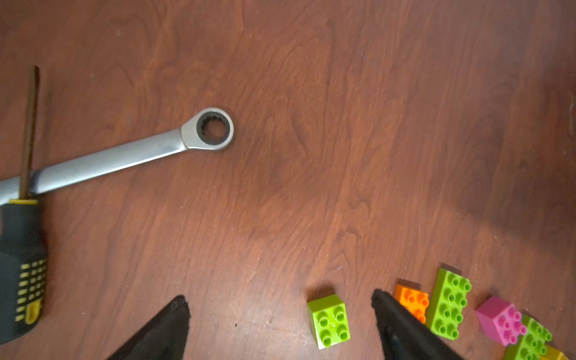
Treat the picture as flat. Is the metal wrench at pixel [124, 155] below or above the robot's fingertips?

above

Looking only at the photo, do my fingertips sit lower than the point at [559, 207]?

yep

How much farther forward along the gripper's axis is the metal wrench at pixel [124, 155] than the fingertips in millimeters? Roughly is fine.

103

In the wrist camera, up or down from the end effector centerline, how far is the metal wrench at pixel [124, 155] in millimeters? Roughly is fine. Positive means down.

-32

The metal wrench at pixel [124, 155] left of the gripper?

yep

